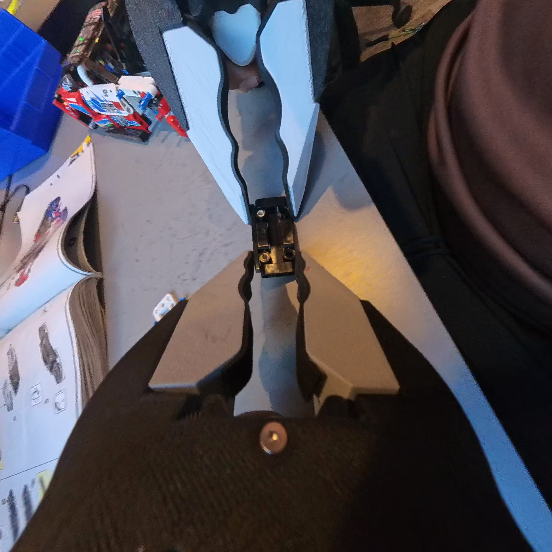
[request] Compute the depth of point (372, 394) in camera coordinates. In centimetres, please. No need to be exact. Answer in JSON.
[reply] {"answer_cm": 6}
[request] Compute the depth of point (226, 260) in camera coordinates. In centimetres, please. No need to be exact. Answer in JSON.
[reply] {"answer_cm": 18}
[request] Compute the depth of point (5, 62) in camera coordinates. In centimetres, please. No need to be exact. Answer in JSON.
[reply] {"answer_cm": 46}
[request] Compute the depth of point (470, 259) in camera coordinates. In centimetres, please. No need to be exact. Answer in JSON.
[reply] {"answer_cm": 17}
